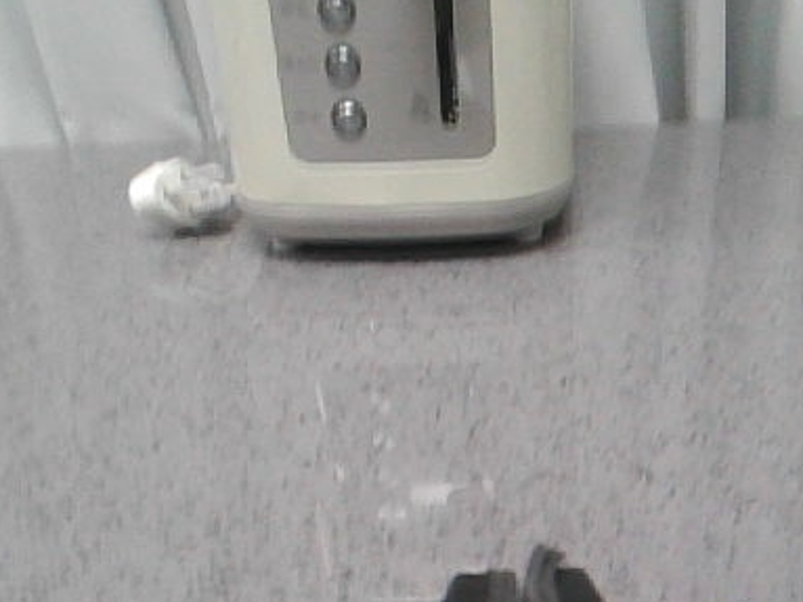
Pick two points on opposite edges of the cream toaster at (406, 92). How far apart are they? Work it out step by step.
Actual size ~ 14.1 cm
Edges: (223, 92), (571, 92)
Size in the image = 571 - 223 = 348 px
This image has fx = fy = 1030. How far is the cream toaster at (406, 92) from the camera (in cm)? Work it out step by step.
Distance from the camera = focal length * actual size / size in the image = 1030 * 14.1 / 348 = 41.7 cm
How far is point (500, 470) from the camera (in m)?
0.286
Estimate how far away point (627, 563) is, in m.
0.246
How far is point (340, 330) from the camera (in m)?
0.378
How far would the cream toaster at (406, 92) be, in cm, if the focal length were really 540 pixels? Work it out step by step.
Distance from the camera = focal length * actual size / size in the image = 540 * 14.1 / 348 = 21.9 cm
